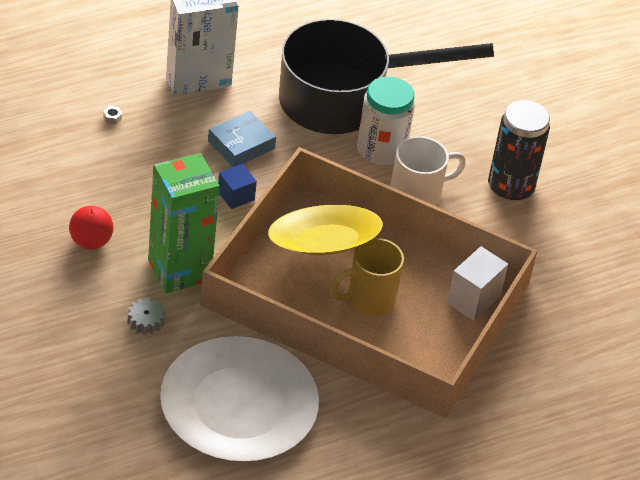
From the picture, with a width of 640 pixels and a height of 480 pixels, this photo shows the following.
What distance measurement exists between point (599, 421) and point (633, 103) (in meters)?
0.68

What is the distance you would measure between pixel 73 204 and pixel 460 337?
622 millimetres

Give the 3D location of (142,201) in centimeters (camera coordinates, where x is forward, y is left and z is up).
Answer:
(333.7, 27.0, 5.9)

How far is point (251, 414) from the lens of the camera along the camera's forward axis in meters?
3.08

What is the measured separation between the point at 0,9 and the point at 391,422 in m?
1.02

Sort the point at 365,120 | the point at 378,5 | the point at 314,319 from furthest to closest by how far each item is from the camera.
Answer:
the point at 378,5, the point at 365,120, the point at 314,319

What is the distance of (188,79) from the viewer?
348.3 cm

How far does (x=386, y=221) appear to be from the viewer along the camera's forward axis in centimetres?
334.9

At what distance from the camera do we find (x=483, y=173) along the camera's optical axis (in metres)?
3.45

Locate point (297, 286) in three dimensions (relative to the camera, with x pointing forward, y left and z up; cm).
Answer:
(324.6, 3.3, -6.9)

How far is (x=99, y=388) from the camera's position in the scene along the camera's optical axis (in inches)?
121.46

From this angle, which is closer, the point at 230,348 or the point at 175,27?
the point at 230,348

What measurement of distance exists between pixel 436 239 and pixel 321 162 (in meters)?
0.21

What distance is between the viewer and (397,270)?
3.17 meters

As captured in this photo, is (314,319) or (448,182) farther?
(448,182)

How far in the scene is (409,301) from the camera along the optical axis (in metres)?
3.25

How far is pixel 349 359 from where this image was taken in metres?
3.12
